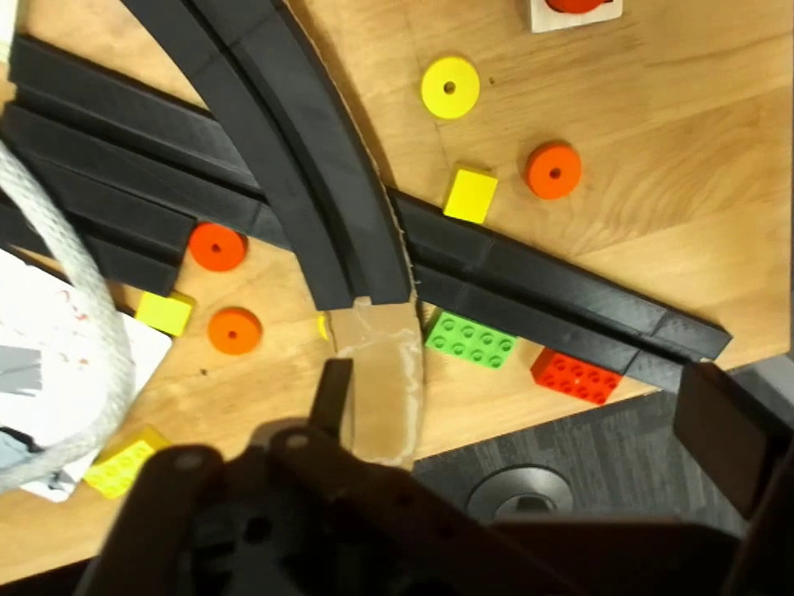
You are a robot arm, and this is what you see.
[request] In standard image pixel coordinates, would the check x(the round orange block at (x=234, y=329)) > x(the yellow disc at (x=452, y=77)) pass?
[reply] no
[request] If a reach ended at the round orange block at (x=234, y=329) instead of the yellow disc at (x=452, y=77), which way must the arm go to fix it, left or right?
[reply] right
[request] Rotate this image 180 degrees: would the round orange block at (x=234, y=329) then appear lower than the yellow disc at (x=452, y=77)?
[reply] no
[request] After a quarter turn to the left, which edge would the orange disc at (x=554, y=164) be closer to, the bottom or top?
[reply] top
